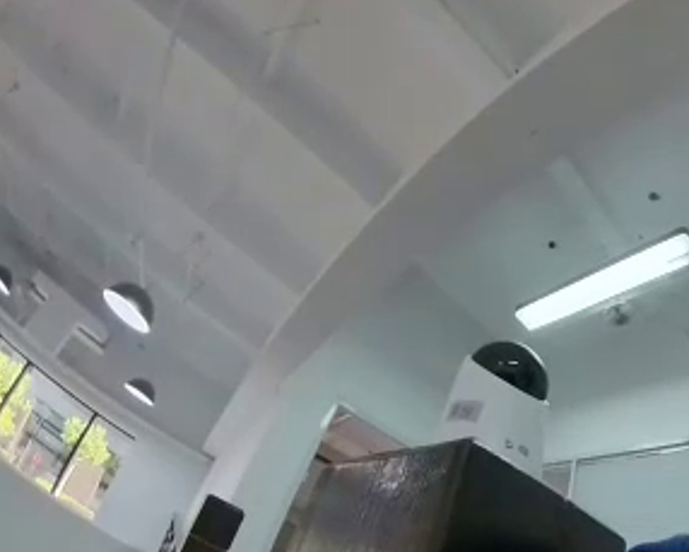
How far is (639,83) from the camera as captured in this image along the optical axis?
62.8cm

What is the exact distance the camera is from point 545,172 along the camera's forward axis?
7.663 feet

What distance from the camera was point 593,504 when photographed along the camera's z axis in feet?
5.299

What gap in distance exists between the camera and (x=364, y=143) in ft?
8.779

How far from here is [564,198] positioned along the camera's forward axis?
2352 millimetres

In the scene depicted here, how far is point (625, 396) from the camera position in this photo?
1.977 meters

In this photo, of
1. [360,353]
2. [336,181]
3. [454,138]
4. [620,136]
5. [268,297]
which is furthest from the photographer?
[268,297]

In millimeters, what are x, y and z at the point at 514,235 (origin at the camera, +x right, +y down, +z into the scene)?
(1287, -382, 2747)

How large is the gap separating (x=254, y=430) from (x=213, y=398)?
2.304 metres

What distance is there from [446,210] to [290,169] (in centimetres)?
198.6

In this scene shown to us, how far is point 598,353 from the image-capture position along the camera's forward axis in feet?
8.189

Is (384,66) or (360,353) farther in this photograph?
(360,353)

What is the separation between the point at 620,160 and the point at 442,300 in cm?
208.7

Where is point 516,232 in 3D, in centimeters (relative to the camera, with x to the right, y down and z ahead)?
(129.4, -39.9, 272.1)

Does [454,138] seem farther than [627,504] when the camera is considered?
No

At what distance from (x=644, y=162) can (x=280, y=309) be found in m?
3.255

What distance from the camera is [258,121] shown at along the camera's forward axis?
2.779 meters

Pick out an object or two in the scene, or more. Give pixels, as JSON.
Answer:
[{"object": "post", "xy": [430, 509]}]
